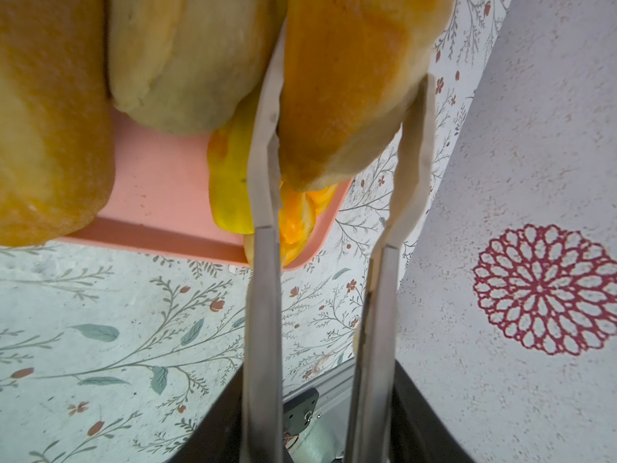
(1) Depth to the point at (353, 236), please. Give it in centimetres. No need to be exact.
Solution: Relative to the camera, the point at (353, 236) sits at a depth of 30 cm.
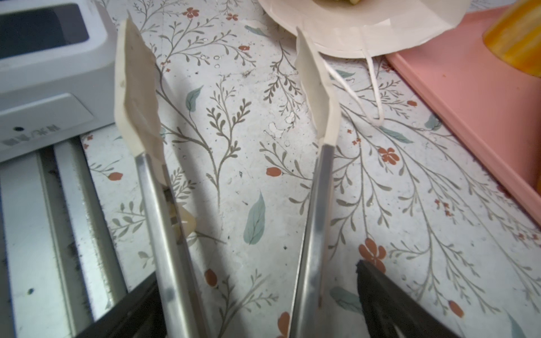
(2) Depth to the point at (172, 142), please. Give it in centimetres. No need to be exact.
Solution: Relative to the camera, the point at (172, 142) sits at a depth of 14 cm.
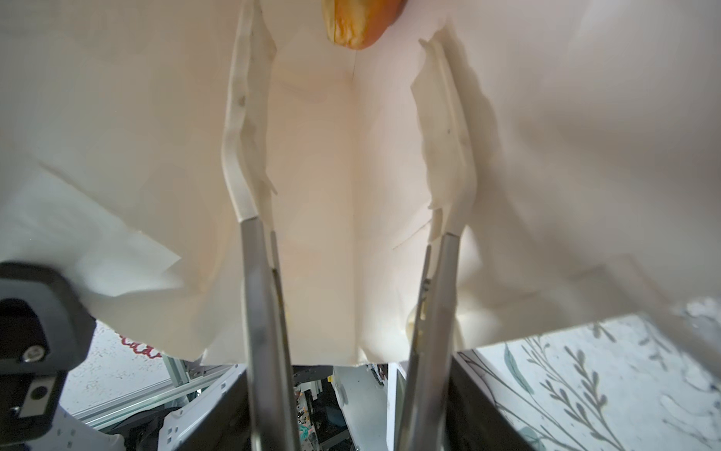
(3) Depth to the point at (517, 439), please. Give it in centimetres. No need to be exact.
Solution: Relative to the camera, the point at (517, 439) sits at a depth of 6 cm.
